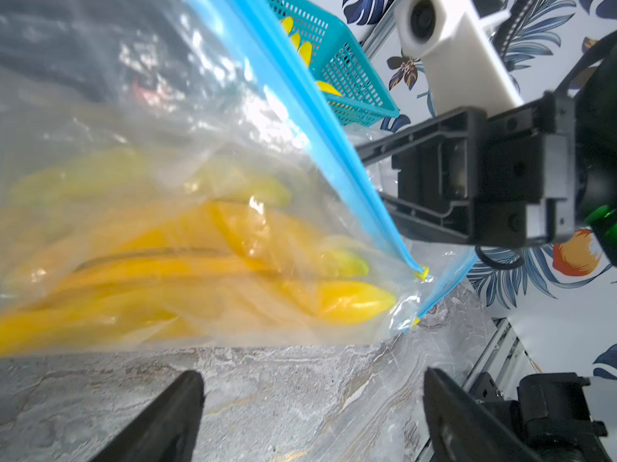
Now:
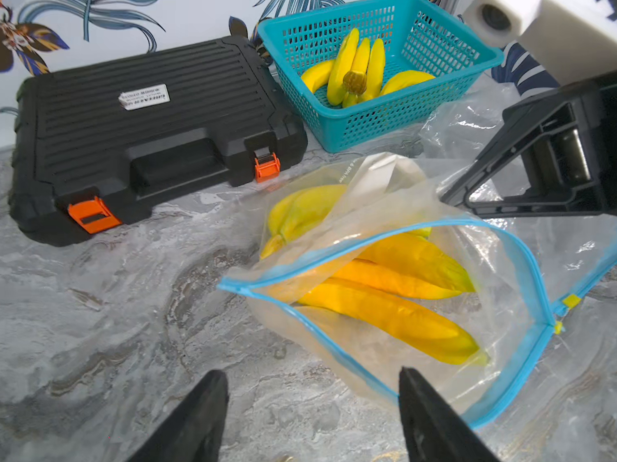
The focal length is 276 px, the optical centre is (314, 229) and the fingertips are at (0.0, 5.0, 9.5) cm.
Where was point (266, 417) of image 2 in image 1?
[39, 437]
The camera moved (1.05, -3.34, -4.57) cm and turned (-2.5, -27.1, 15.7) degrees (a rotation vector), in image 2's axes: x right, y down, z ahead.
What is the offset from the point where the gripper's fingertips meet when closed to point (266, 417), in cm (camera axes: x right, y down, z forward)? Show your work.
In image 1: (39, 437)
Lens distortion: small
Without the rotation = (39, 437) rotated by (2.5, 27.1, -15.7) degrees = (272, 410)
Disparity in y = 410 - 417 = -7 px, too small to triangulate
Estimated depth: about 27.9 cm
Right of the camera: about -4.9 cm
Down from the camera: about 17.9 cm
Offset = (right, down, depth) - fingertips = (-4.9, 17.9, 27.9) - (0.0, 5.0, 9.5) = (-4.9, 12.9, 18.4) cm
Between the fingers? no
